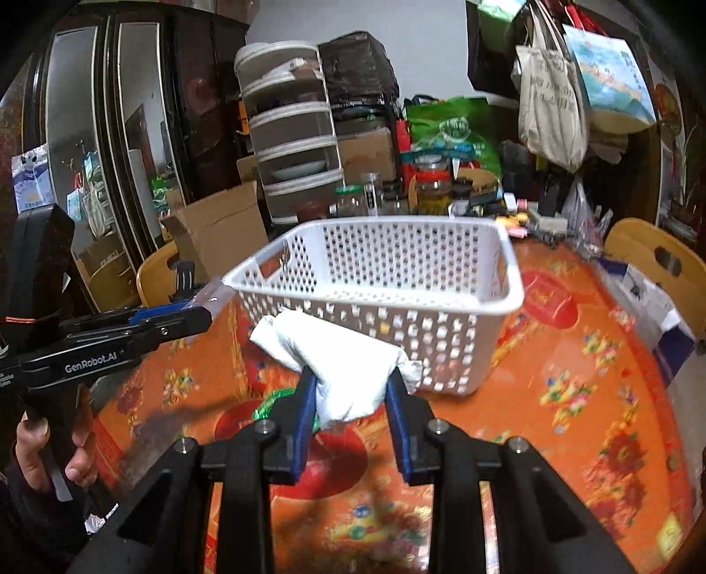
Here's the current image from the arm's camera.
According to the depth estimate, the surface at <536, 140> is 57.0 centimetres from the camera.
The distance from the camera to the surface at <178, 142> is 76.8 centimetres.
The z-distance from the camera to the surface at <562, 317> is 30.7 centimetres.
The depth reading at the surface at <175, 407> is 29.4 centimetres.
